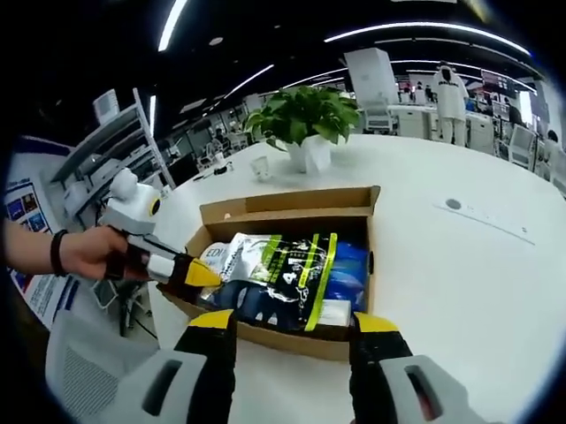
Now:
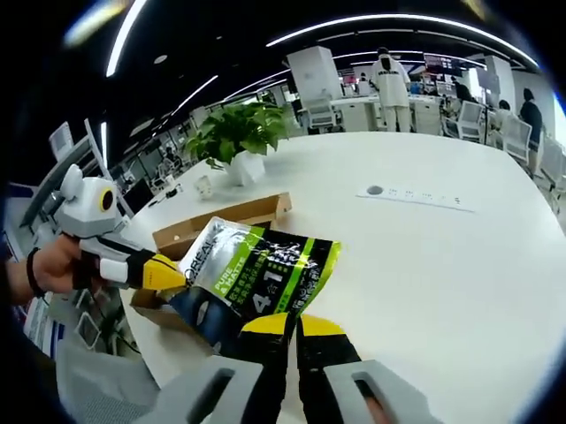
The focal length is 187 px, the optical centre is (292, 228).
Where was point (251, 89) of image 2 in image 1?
[307, 83]
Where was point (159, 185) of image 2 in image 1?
[205, 164]
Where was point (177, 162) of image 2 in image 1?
[226, 144]
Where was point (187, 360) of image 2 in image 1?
hidden
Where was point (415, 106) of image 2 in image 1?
[471, 123]
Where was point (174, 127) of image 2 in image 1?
[226, 110]
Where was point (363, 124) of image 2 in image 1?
[419, 133]
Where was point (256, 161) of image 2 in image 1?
[324, 149]
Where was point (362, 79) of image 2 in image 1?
[418, 87]
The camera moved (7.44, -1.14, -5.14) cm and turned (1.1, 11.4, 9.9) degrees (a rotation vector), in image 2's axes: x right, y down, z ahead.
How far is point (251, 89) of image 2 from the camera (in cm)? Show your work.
In image 1: (307, 83)
Lens distortion: too large to triangulate
Estimated depth ≈ 491.2 cm
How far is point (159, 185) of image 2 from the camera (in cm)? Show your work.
In image 1: (205, 164)
Lens distortion: too large to triangulate
Estimated depth ≈ 396.8 cm
